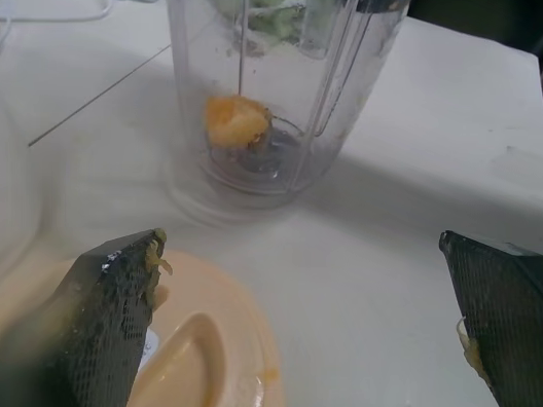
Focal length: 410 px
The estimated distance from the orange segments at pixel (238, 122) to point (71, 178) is 13.4 centimeters.
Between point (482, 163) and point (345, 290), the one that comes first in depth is point (345, 290).
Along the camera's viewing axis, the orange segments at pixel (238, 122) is 22.1 centimeters out.
